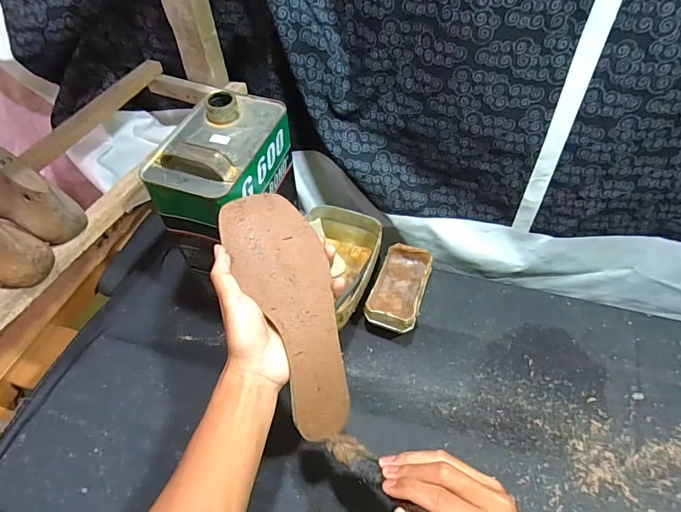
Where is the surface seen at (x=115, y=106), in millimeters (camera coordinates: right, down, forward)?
(-349, -231, 658)

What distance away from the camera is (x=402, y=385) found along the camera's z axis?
56.5cm

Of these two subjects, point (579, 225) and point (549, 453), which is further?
point (579, 225)

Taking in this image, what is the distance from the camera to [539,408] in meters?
0.534

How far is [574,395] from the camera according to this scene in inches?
21.09

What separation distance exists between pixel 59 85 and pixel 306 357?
0.718 m

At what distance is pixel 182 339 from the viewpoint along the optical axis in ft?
1.993

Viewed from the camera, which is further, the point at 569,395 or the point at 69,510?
the point at 569,395

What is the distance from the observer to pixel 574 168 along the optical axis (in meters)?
0.635

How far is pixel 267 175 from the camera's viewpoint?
495 millimetres

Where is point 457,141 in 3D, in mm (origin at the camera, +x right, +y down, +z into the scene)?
(181, -177, 657)

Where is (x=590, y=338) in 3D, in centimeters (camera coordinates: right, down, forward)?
(33.3, 10.9, 56.3)

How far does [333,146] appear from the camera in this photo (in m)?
0.718

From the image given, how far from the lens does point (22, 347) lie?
57.2 cm

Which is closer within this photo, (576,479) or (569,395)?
(576,479)

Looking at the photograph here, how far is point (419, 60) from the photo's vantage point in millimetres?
596

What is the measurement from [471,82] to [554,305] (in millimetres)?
330

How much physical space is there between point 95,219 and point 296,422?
1.067 ft

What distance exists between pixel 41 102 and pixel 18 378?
0.565 m

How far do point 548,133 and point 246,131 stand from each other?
1.402ft

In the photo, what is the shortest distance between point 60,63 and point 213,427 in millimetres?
711

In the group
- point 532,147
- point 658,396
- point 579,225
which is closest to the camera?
point 658,396

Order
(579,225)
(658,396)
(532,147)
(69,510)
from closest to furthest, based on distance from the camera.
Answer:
(69,510) < (658,396) < (532,147) < (579,225)
